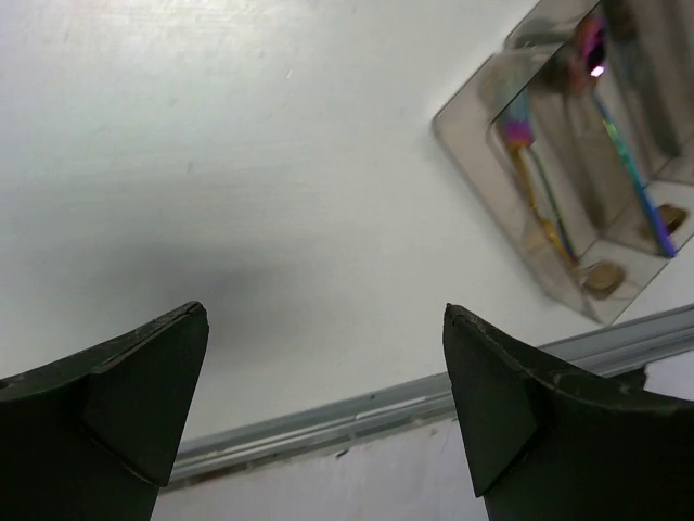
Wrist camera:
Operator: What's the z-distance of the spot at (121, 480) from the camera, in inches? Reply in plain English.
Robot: The depth of the spot at (121, 480) is 3.6 in.
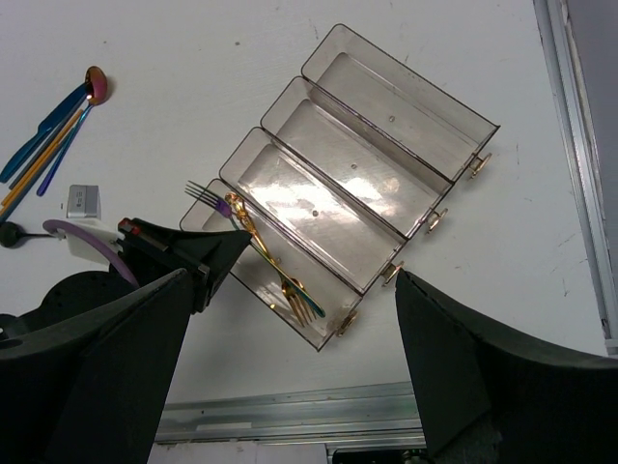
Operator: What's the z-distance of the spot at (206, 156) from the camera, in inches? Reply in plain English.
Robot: The depth of the spot at (206, 156) is 20.6 in.
